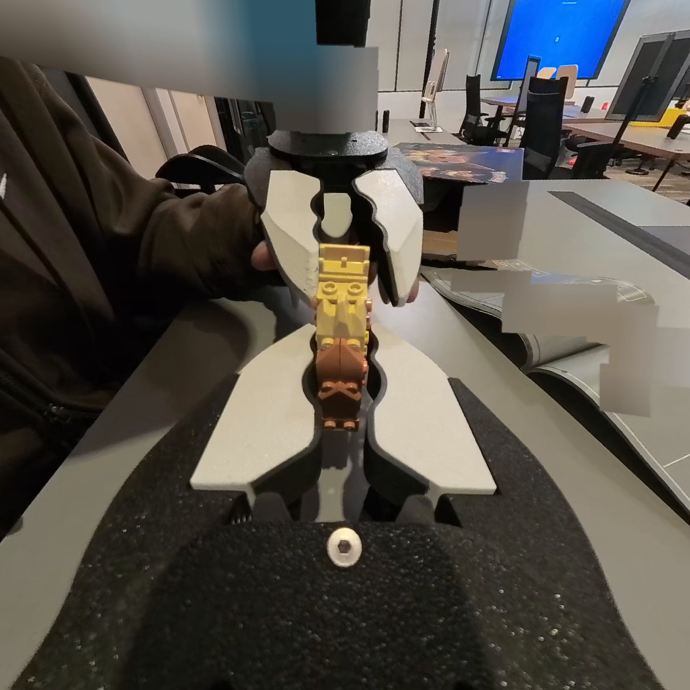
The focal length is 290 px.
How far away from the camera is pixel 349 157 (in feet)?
0.538

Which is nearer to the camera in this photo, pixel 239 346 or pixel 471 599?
pixel 471 599

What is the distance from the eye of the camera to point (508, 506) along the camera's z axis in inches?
2.39

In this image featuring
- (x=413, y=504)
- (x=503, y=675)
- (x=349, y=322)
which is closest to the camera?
(x=503, y=675)

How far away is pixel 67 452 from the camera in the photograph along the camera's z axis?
205mm

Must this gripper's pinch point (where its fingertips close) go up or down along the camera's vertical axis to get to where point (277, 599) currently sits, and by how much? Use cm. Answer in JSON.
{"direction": "down", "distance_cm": 4.7}

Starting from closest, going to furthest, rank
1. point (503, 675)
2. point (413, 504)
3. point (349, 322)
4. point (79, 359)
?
point (503, 675) → point (413, 504) → point (349, 322) → point (79, 359)

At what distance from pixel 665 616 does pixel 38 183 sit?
453 millimetres

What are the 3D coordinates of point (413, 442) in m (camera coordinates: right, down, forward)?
(0.017, 0.025, 0.073)

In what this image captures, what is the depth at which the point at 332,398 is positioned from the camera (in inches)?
3.63

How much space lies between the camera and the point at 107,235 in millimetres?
275

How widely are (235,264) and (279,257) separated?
7.37 inches

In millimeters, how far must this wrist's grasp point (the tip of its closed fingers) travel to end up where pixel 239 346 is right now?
155

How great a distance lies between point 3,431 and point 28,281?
94 mm

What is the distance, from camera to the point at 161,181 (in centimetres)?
32.2

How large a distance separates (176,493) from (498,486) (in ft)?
0.229

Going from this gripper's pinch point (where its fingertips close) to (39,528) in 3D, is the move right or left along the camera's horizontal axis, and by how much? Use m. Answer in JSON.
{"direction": "left", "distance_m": 0.168}

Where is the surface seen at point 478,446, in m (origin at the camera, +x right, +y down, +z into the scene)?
(0.034, 0.026, 0.073)

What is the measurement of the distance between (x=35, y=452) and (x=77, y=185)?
217 millimetres

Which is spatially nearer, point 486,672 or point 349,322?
point 486,672

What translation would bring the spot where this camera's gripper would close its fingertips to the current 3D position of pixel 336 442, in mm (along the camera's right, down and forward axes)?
(-5, 74, 49)

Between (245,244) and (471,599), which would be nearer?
(471,599)

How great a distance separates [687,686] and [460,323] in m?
0.231

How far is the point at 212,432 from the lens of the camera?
74mm

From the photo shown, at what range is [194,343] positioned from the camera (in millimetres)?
270

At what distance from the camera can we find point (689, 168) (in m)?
3.683

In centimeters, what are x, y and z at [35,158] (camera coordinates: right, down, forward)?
(-24.2, -14.6, 22.6)
